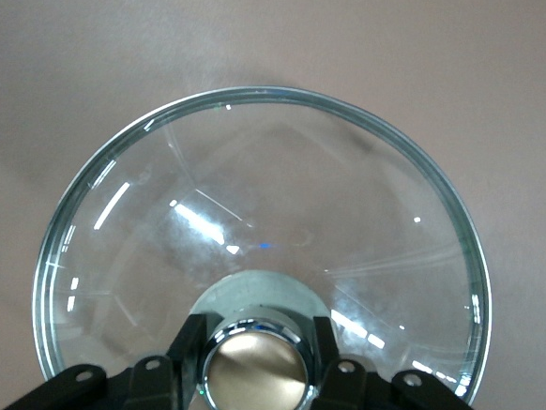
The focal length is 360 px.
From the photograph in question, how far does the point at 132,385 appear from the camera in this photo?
102mm

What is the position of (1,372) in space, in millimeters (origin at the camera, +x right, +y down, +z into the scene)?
(-218, 134, 293)

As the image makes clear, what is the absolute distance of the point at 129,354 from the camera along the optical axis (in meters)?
0.241

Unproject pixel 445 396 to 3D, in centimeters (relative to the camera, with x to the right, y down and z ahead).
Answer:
(4.8, 5.3, 9.9)

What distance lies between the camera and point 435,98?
9.40 inches

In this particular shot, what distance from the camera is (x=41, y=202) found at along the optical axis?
0.268 m

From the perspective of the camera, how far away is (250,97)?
0.184 metres

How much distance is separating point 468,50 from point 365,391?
0.738 ft

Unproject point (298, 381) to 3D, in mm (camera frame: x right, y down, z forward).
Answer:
(10, 65, 133)

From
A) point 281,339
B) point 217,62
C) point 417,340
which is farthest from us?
point 217,62

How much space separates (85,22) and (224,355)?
0.773 ft

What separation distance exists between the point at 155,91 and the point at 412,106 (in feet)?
0.570

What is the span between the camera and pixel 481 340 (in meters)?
0.185

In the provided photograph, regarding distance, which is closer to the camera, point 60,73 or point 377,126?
point 377,126

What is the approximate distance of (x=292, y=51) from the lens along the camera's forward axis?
0.787 feet

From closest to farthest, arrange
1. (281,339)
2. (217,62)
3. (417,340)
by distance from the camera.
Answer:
(281,339)
(417,340)
(217,62)

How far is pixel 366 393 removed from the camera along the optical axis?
107 mm

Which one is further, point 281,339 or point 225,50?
point 225,50

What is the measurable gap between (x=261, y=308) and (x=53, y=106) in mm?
213

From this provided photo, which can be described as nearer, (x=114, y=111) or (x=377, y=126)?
(x=377, y=126)

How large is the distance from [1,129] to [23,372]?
0.190 m

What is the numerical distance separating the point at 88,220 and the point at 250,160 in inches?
4.26

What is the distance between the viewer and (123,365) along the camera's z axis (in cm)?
23.7
